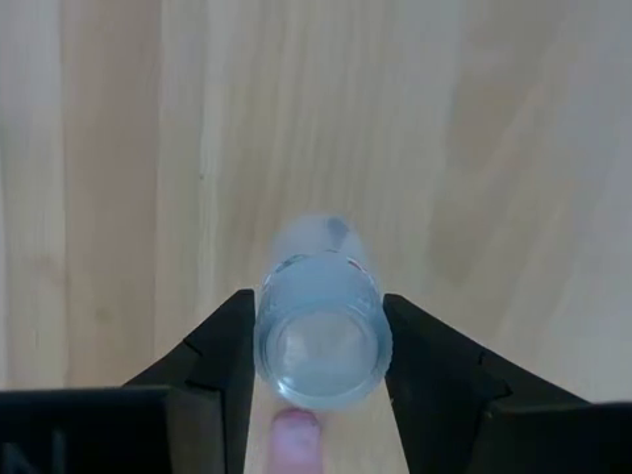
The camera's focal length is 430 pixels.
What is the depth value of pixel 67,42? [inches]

8 inches from the camera.

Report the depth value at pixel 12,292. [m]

Its depth is about 0.22 meters.

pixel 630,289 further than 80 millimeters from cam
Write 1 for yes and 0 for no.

1

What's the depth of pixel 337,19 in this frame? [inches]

The camera is 6 inches from pixel 337,19.

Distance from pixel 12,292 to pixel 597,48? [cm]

That's roughly 29 centimeters.

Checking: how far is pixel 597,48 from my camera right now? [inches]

It's 6 inches away.

